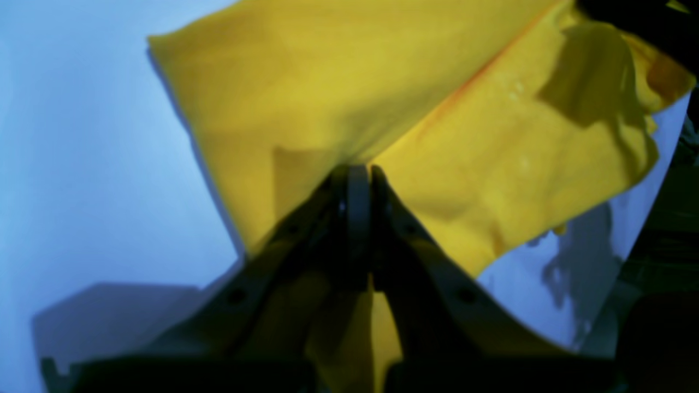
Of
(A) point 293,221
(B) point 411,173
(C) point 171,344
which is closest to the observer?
(C) point 171,344

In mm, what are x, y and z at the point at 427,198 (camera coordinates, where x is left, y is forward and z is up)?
(-33, 135, 1)

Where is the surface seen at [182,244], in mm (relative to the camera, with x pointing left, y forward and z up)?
(58, 98, -15)

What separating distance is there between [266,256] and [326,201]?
30mm

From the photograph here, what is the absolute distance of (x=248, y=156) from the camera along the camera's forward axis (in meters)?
0.106

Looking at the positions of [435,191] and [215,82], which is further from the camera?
[435,191]

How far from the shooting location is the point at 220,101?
0.100m

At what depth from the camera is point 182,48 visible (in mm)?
92

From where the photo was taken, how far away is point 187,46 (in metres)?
0.092

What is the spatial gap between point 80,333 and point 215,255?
4.3 centimetres

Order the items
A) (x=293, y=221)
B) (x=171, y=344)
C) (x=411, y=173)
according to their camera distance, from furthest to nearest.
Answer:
(x=411, y=173) > (x=293, y=221) > (x=171, y=344)

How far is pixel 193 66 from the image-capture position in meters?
0.094

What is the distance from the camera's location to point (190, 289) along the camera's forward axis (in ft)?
0.331

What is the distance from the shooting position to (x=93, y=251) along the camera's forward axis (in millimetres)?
86

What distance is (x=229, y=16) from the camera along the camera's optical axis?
0.317 feet

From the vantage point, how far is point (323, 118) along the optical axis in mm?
114

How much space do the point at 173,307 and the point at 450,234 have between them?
0.117 meters

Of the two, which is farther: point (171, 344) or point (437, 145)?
point (437, 145)

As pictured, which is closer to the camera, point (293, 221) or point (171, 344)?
point (171, 344)

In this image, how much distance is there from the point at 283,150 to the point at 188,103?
34 millimetres

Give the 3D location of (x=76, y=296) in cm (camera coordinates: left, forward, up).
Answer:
(8.3, 8.7, -2.9)
